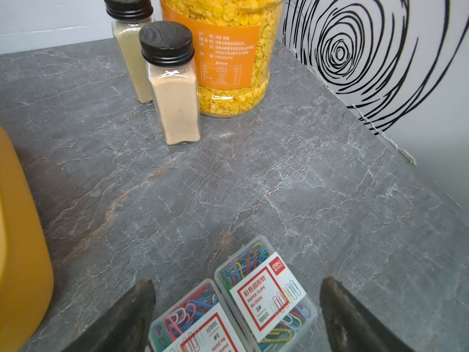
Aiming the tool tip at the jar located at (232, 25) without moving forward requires 6mm left and 120mm up.
